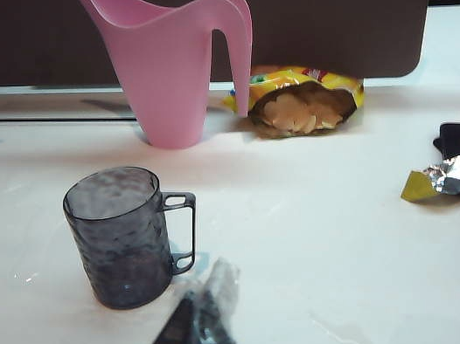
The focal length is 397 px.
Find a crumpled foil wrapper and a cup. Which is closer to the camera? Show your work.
Crumpled foil wrapper: at (446, 179), depth ≈ 42.5 cm
Cup: at (121, 236), depth ≈ 30.6 cm
Depths: 30.6 < 42.5
Closer to the camera: cup
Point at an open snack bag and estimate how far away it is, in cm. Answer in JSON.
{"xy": [301, 106], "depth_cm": 61.5}
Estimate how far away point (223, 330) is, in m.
0.31
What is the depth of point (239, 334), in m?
0.31
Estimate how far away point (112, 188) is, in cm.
35.3
